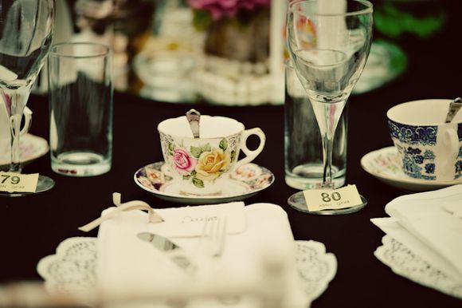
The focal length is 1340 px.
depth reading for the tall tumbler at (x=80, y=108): 1.47 m
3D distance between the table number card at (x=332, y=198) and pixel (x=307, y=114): 0.12 m
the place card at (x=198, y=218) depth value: 1.26 m
